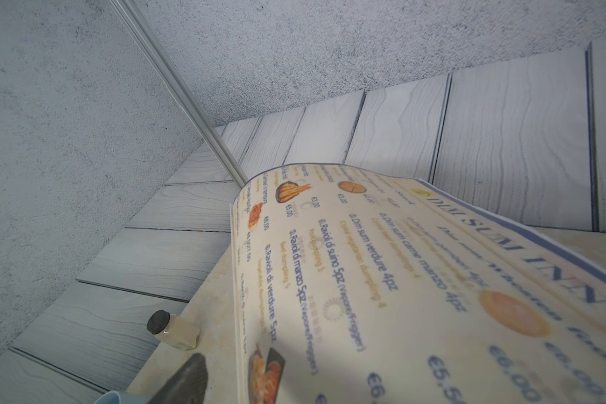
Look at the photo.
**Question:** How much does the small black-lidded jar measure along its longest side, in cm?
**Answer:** roughly 10.3 cm

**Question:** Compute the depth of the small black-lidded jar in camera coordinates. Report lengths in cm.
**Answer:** roughly 45.4 cm

